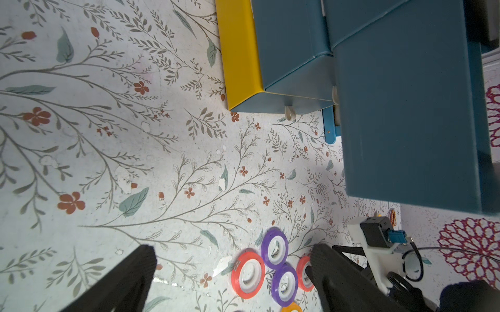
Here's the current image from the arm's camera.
Checking alignment with the red tape roll at (x=247, y=281): does the arm go left or right? Reply in plain English.
Horizontally, the red tape roll at (x=247, y=281) is offset from the gripper to the right.
Where's the purple-rimmed tape roll at (x=273, y=248) relative to the claw, left or right? Reply in plain English.
Relative to the end effector, the purple-rimmed tape roll at (x=273, y=248) falls on the right.
in my own camera frame should I move up or down so I'm pointing straight at the red tape roll at (x=247, y=281)
Reply in plain English.
From the wrist cam's viewpoint, getting the tool on the red tape roll at (x=247, y=281) means going down.
how far is the red tape roll at (x=247, y=281) in front of gripper along the direction its pointing
Reply in plain English.
The along-axis distance from the fingertips to the red tape roll at (x=247, y=281) works out to 3.3 inches.
